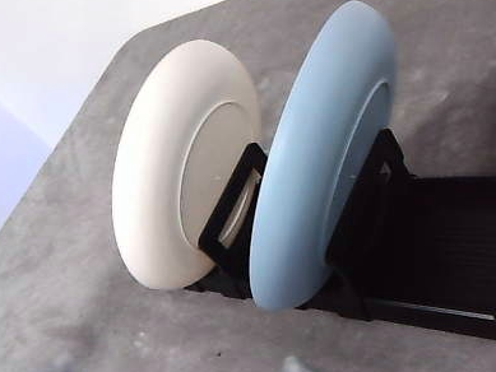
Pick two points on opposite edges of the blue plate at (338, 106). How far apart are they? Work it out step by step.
True size: about 17.7 cm
Edges: (262, 306), (376, 12)
Size in the image = sqrt((376 - 262)^2 + (306 - 12)^2) = 315 px
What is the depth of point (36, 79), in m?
1.280
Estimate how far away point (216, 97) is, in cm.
41.0
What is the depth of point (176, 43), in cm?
88.0
